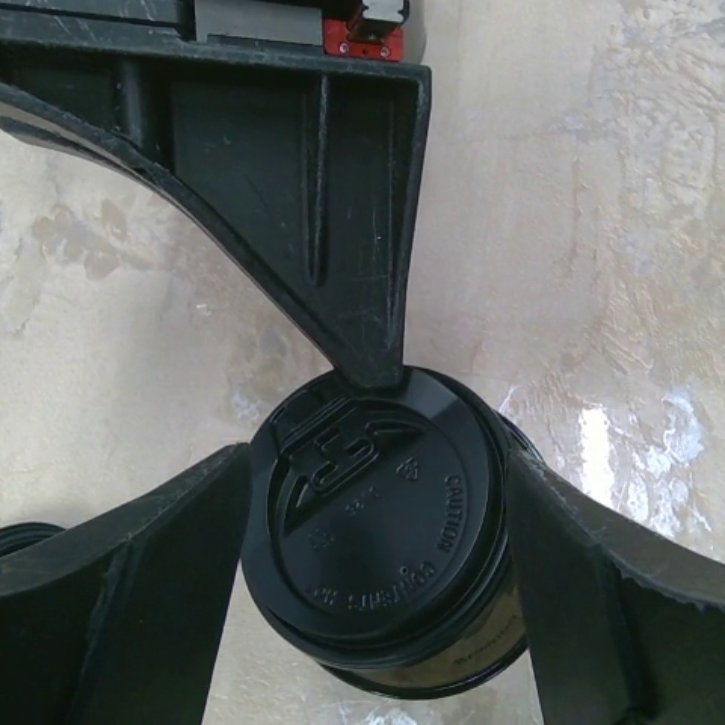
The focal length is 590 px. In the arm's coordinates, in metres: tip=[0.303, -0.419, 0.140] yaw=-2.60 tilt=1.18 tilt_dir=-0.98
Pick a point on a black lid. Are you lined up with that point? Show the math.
Black lid: pixel (376, 521)
Going straight down, the gripper lands at: (384, 475)
Offset right in the image ~ -0.002 m
Offset up in the image ~ -0.013 m
Image right, in the arm's axes = (cos(yaw), sin(yaw)) = (cos(-2.60), sin(-2.60)) = (-0.857, -0.516)
Image up, in the arm's axes = (-sin(yaw), cos(yaw)) = (0.516, -0.857)
Move = offset right * image right + offset up * image up = -0.002 * (-0.857, -0.516) + (-0.013) * (0.516, -0.857) = (-0.005, 0.012) m
New position = tip + move = (0.303, -0.419) + (-0.005, 0.012) = (0.298, -0.407) m
Distance to move = sqrt((-0.005)**2 + 0.012**2) = 0.013 m
Lined up (within 0.02 m)? 0.013 < 0.02, so yes
